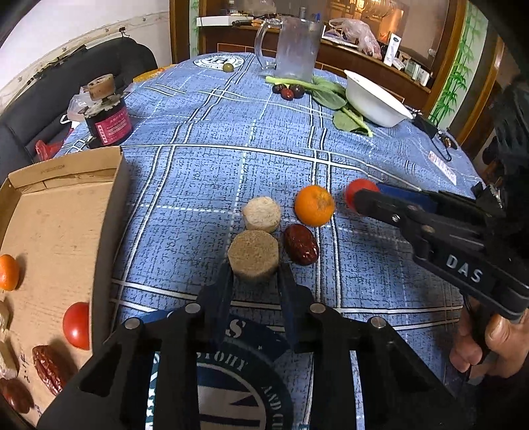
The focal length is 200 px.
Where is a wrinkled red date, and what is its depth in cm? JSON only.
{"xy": [301, 244], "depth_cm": 13.5}
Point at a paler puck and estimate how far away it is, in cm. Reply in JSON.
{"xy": [261, 213], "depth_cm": 14.6}
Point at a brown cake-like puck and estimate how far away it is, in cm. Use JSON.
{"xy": [253, 255], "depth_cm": 11.2}
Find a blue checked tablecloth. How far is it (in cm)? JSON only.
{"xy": [205, 139], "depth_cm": 21.1}
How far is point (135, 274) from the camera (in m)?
0.125
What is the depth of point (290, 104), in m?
0.284
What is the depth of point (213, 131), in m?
0.216
